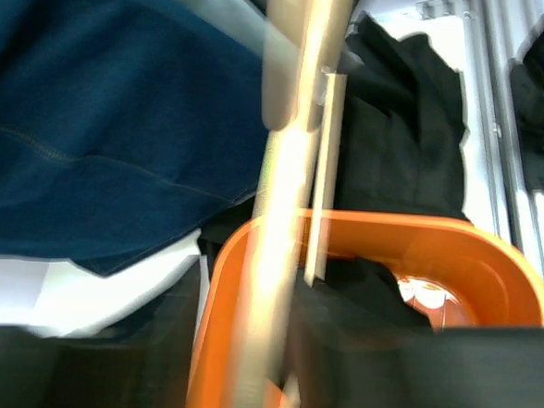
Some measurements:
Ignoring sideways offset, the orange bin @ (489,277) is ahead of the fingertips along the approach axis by 8.9 cm.
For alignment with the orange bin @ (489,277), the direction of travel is right.
